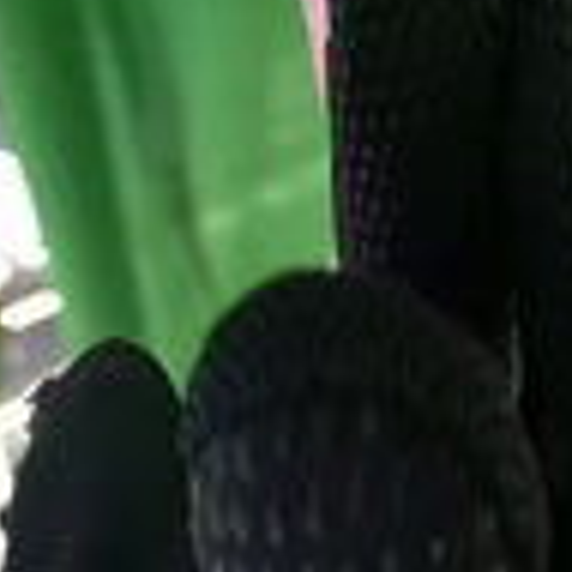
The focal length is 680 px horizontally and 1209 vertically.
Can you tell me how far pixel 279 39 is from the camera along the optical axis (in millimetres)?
1187

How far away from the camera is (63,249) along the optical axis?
4.153 feet

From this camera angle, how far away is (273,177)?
1247 mm

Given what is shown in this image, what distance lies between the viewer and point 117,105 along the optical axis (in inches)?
50.36

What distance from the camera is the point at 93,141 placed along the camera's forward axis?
126.9 cm

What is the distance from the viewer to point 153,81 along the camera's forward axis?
1263 mm

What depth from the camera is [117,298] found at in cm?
131.5

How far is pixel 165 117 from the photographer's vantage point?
127.0 centimetres

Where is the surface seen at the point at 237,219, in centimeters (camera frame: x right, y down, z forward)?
(-8.3, -6.5, 127.6)

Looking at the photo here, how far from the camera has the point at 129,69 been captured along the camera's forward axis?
1269 millimetres
